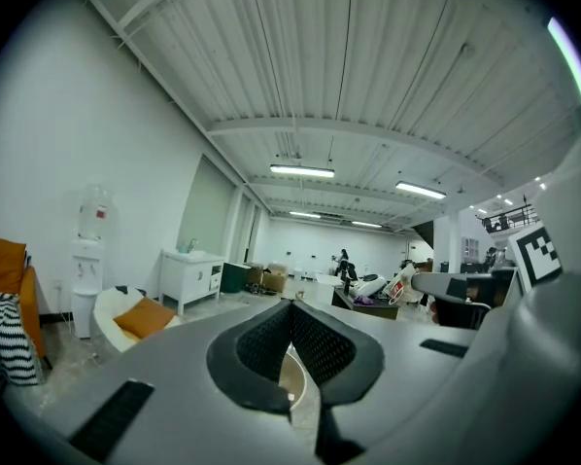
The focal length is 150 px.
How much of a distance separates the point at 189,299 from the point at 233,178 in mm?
2693

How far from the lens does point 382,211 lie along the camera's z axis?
4.393 m

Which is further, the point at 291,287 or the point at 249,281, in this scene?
the point at 291,287

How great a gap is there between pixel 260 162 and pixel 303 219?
2.590 meters

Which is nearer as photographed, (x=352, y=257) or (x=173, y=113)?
(x=173, y=113)

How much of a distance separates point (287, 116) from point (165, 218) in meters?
2.180

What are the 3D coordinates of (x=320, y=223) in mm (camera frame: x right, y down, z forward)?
(1022, -317, 4969)

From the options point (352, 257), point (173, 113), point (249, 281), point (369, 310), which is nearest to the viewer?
point (369, 310)

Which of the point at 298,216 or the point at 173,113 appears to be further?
the point at 298,216

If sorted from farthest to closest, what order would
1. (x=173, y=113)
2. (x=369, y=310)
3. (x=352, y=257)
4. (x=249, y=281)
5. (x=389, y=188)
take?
(x=352, y=257), (x=249, y=281), (x=389, y=188), (x=173, y=113), (x=369, y=310)

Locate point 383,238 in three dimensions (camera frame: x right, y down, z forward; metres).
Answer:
(3.329, 0.248, 4.746)

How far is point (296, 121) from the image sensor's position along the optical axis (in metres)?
1.639

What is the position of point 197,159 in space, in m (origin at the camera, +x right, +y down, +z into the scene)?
(-1.538, -1.203, 2.021)

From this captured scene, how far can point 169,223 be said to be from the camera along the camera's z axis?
1.734 meters

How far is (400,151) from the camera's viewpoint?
5.898 feet

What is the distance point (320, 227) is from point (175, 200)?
4.164 meters

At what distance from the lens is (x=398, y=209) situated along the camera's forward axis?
12.928ft

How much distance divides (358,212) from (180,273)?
4.895 m

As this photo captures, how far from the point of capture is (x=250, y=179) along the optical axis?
3598 mm

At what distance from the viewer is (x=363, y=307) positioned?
1.099 m

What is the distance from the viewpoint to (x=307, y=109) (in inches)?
59.75

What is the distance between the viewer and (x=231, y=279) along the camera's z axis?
9.278ft

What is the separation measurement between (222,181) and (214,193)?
0.377 m
